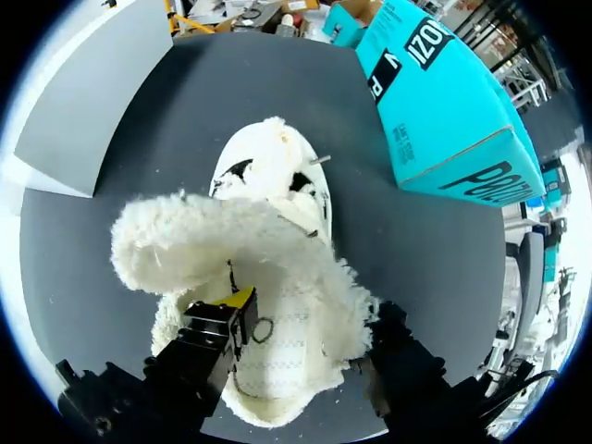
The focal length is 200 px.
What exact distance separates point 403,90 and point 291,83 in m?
0.14

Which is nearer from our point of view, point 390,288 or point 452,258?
point 390,288

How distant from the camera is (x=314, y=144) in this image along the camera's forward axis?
195 mm

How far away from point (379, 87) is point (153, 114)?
30.1cm

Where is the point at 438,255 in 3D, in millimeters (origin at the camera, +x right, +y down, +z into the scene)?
(189, 48, 207)

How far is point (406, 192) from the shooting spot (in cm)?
21.0

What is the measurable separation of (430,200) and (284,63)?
10.99 inches

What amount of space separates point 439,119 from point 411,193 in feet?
0.34

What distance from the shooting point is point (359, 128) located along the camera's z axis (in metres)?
0.21

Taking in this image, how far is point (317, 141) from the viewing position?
0.20 m

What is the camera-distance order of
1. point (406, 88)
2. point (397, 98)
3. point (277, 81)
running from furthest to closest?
point (277, 81), point (397, 98), point (406, 88)

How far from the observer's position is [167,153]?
165 mm

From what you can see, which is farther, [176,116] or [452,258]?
[452,258]

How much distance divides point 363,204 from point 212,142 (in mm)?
168

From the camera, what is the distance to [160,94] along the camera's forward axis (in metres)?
0.17

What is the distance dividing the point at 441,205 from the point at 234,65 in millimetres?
352

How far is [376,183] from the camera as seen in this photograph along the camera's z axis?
203 millimetres

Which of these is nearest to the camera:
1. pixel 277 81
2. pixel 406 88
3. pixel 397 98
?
pixel 406 88

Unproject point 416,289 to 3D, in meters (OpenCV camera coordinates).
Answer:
(0.144, 0.085, 0.192)

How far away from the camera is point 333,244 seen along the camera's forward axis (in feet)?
0.60

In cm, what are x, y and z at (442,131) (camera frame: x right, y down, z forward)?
(13.2, -7.9, 12.7)

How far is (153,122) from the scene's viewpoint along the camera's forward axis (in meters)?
0.17

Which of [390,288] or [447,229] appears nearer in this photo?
[390,288]
